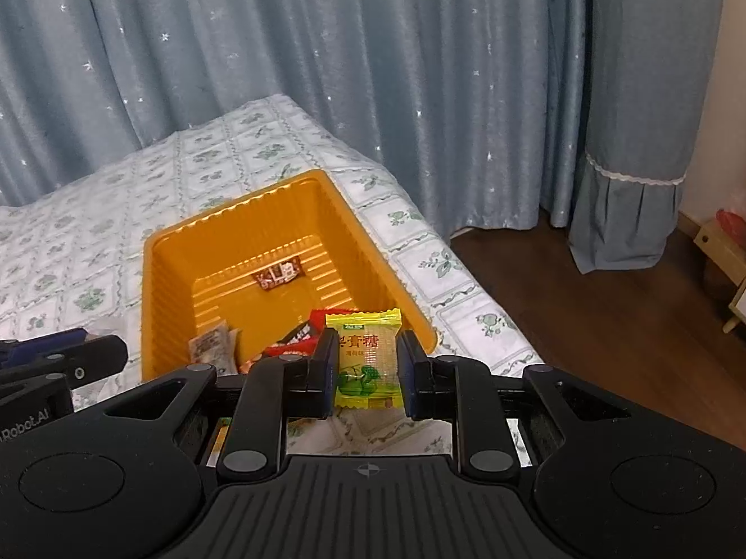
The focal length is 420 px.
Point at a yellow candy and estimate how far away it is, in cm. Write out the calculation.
Location: (366, 359)
Endpoints: (362, 312), (373, 409)
Span in the image = sqrt((373 - 362)^2 + (409 - 312)^2) = 98 px
Real span: about 3.4 cm
Distance = focal length * real span / span in the image = 420 * 3.4 / 98 = 14.6 cm
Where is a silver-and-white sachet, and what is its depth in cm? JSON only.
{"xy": [212, 345], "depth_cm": 34.2}
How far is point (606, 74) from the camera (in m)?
0.968
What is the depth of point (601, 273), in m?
1.329
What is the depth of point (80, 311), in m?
0.447
